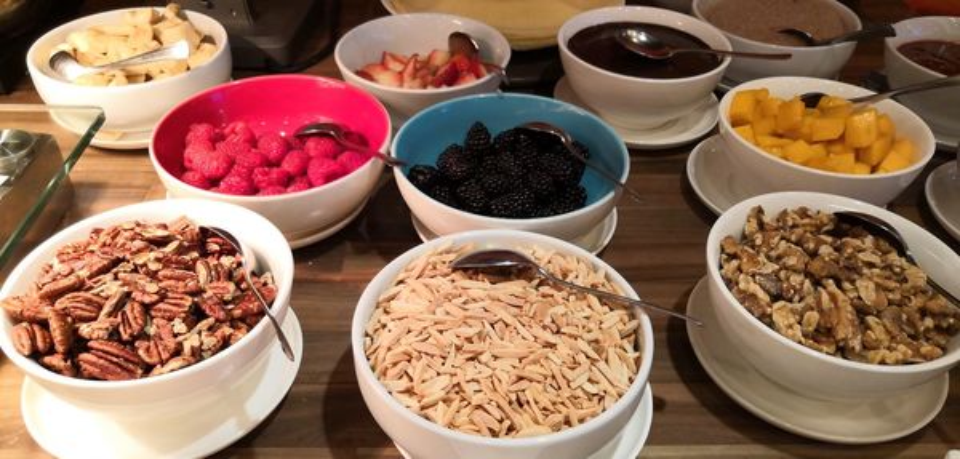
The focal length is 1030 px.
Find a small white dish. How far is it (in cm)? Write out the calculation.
Position in the image: (799, 407)
Edge pixels: (690, 343), (917, 429)
Size in pixels = sqrt((917 - 690)^2 + (429 - 343)^2) = 243 px
Physical size: about 14.5 cm
Distance = focal length * physical size / size in pixels = 1030 * 14.5 / 243 = 61.5 cm
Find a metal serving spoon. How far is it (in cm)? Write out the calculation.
Position in the image: (525, 263)
Edge pixels: (458, 259), (701, 323)
Size in pixels = sqrt((701 - 458)^2 + (323 - 259)^2) = 251 px
Physical size: about 15.2 cm
Distance = focal length * physical size / size in pixels = 1030 * 15.2 / 251 = 62.4 cm
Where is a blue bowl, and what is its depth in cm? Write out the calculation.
Position in the image: (500, 120)
Edge pixels: (391, 149), (628, 165)
Size in pixels = sqrt((628 - 391)^2 + (165 - 149)^2) = 238 px
Physical size: about 17.3 cm
Distance = focal length * physical size / size in pixels = 1030 * 17.3 / 238 = 74.9 cm
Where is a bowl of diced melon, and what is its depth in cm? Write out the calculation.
Position in the image: (823, 139)
Edge pixels: (720, 120), (932, 157)
Size in pixels = sqrt((932 - 720)^2 + (157 - 120)^2) = 215 px
Physical size: about 15.2 cm
Distance = focal length * physical size / size in pixels = 1030 * 15.2 / 215 = 72.8 cm
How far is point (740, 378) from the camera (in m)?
0.623
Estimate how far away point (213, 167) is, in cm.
70.1
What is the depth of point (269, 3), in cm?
91.9
